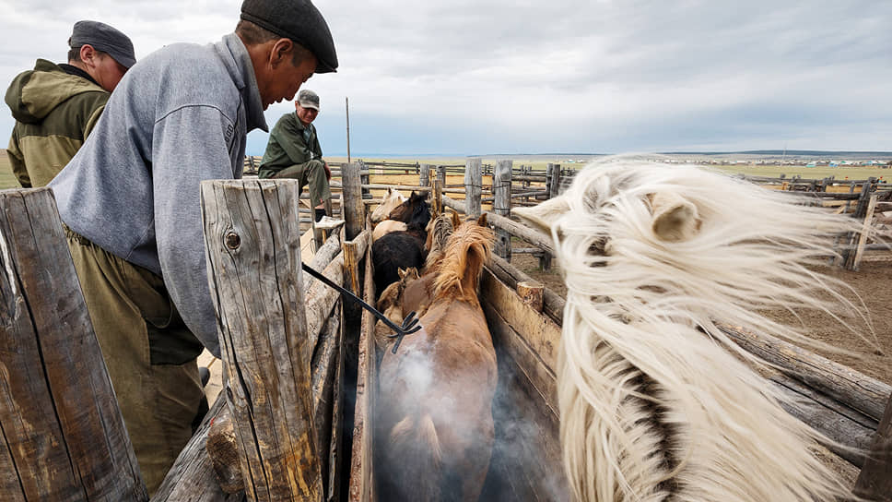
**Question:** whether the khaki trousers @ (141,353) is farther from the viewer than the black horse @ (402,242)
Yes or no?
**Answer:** No.

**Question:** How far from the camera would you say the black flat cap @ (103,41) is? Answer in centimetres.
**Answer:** 168.7 centimetres.

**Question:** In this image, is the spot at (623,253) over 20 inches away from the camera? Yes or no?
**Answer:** Yes.

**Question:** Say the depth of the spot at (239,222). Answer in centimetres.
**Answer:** 83.8 centimetres.

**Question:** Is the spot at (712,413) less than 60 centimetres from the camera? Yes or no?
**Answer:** No.

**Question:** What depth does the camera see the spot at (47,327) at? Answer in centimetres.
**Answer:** 84.3 centimetres.

